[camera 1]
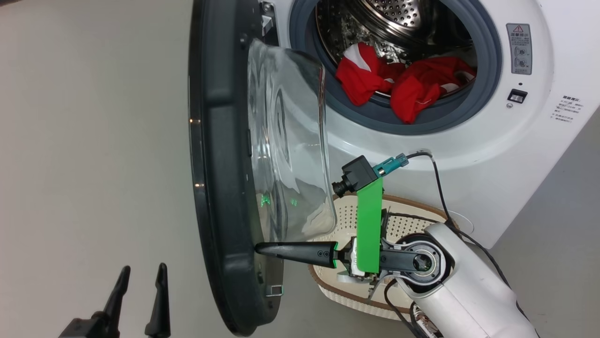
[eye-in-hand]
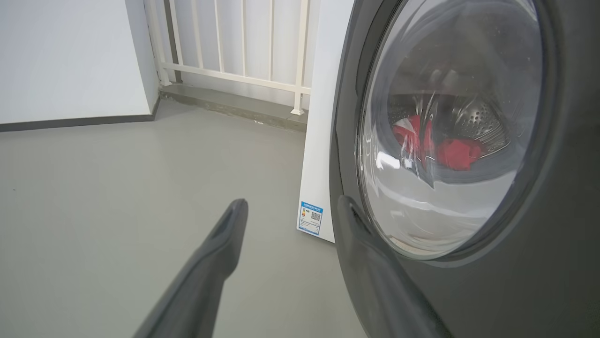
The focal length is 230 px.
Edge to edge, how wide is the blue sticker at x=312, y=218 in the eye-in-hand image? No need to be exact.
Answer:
Approximately 6 centimetres
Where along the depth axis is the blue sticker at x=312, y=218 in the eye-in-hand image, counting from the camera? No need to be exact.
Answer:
Approximately 61 centimetres
